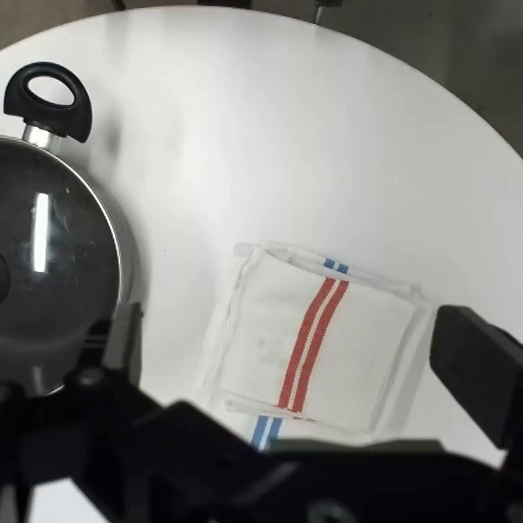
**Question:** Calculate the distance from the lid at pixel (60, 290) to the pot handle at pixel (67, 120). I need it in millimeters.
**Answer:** ~204 mm.

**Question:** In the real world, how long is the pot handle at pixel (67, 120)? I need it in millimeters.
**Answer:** ~76 mm.

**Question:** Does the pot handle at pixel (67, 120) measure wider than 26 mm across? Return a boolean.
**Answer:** True

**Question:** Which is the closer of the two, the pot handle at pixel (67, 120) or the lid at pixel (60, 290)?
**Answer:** The pot handle.

